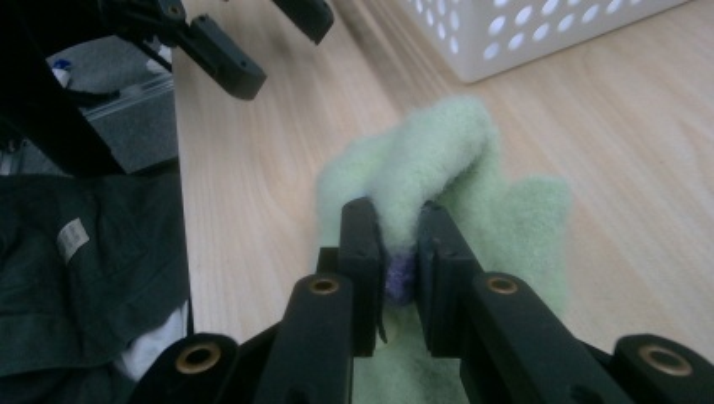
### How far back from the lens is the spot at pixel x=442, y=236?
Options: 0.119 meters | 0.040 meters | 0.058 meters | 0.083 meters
0.083 meters

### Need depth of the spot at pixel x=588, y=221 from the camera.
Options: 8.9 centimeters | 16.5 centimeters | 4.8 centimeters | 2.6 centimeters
16.5 centimeters

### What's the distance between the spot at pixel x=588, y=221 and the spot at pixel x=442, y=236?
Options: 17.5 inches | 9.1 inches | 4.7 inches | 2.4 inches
4.7 inches

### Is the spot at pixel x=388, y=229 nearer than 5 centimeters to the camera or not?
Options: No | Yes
No

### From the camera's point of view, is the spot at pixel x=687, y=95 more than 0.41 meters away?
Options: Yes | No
No

